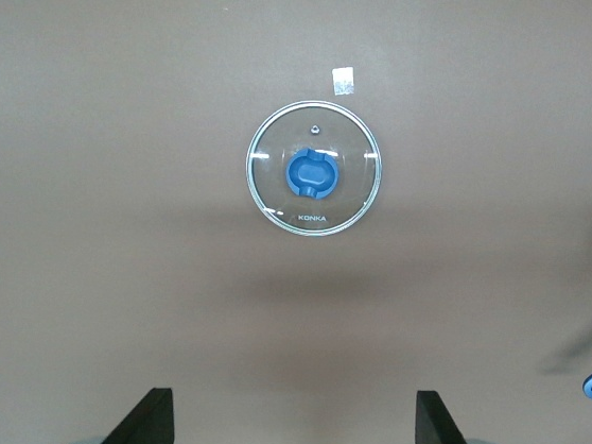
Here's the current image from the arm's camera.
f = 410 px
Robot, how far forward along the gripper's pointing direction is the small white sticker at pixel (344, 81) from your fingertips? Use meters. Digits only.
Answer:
0.356
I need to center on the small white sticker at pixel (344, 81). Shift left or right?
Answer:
right
